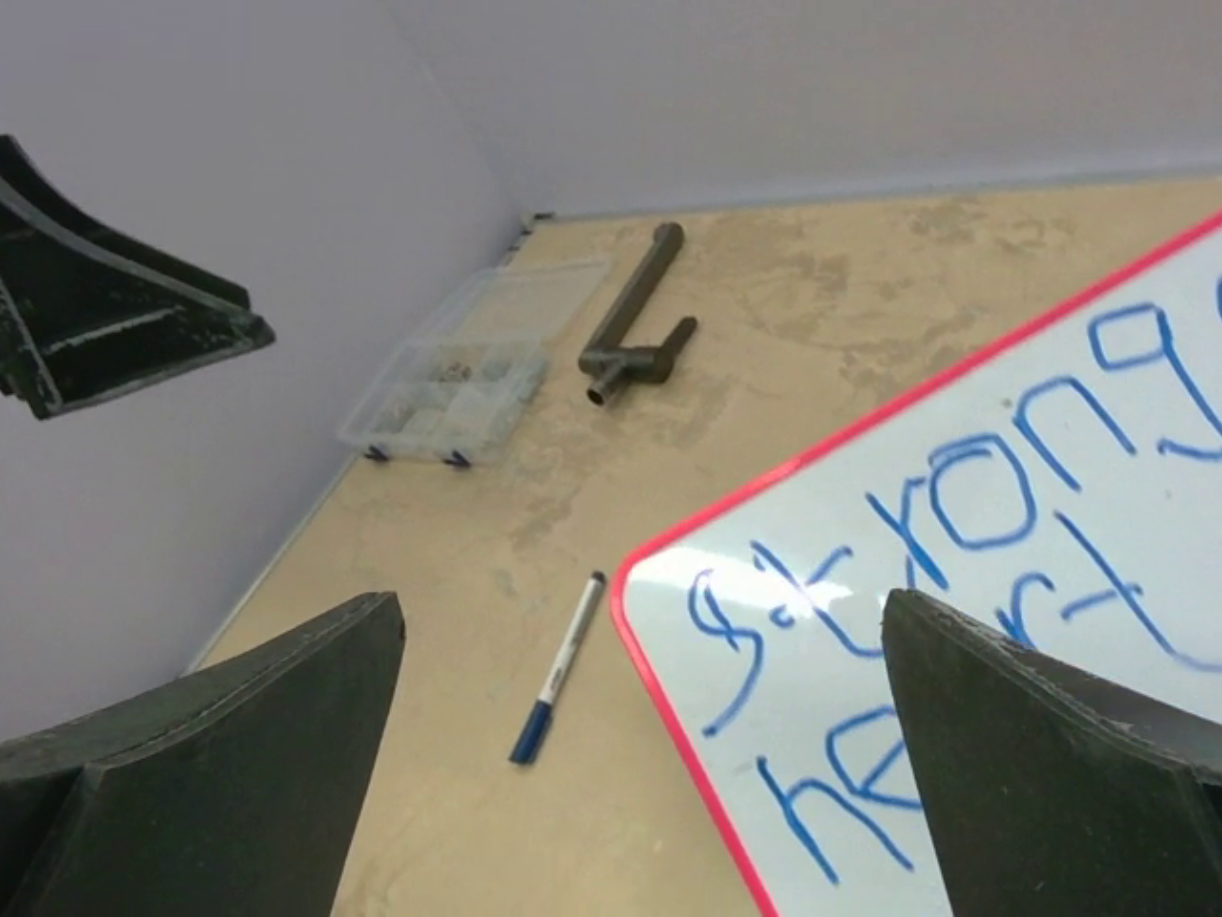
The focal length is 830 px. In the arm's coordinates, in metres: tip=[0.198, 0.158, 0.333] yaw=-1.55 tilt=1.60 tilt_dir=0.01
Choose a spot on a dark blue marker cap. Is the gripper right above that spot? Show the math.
Dark blue marker cap: pixel (527, 746)
Where the gripper would land: below the image
Offset right in the image ~ -0.231 m
Offset up in the image ~ 0.163 m
Image right, in the arm's axes = (cos(yaw), sin(yaw)) = (cos(-1.55), sin(-1.55)) = (0.021, -1.000)
Image up, in the arm's axes = (-sin(yaw), cos(yaw)) = (1.000, 0.021)
Move = offset right * image right + offset up * image up = -0.231 * (0.021, -1.000) + 0.163 * (1.000, 0.021) = (0.158, 0.234) m
Target = tip + move = (0.198, 0.158) + (0.158, 0.234) = (0.356, 0.392) m
Length of the move = sqrt(0.158**2 + 0.234**2) = 0.282 m
Lined up (within 0.02 m)? 0.282 >= 0.02, so no
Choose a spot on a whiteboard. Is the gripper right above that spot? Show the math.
Whiteboard: pixel (1152, 486)
Where the gripper would land: below the image
Offset right in the image ~ 0.131 m
Offset up in the image ~ 0.133 m
Image right, in the arm's axes = (cos(yaw), sin(yaw)) = (cos(-1.55), sin(-1.55)) = (0.021, -1.000)
Image up, in the arm's axes = (-sin(yaw), cos(yaw)) = (1.000, 0.021)
Move = offset right * image right + offset up * image up = 0.131 * (0.021, -1.000) + 0.133 * (1.000, 0.021) = (0.136, -0.128) m
Target = tip + move = (0.198, 0.158) + (0.136, -0.128) = (0.334, 0.030) m
Length of the move = sqrt(0.136**2 + (-0.128)**2) = 0.187 m
Lined up (within 0.02 m)? 0.187 >= 0.02, so no
